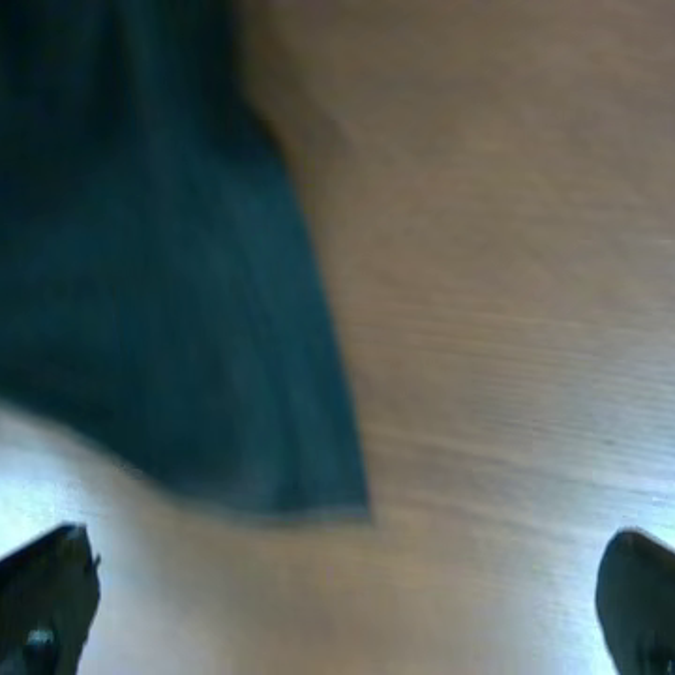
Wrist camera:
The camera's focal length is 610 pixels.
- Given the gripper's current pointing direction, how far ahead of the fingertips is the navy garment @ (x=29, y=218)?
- 135 mm
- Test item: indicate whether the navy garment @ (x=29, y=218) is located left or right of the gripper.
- left
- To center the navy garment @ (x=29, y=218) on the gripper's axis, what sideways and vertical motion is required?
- 111 mm to the left, then 21 mm up
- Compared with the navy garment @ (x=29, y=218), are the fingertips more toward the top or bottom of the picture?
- bottom
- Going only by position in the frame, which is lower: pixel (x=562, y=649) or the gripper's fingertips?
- pixel (x=562, y=649)
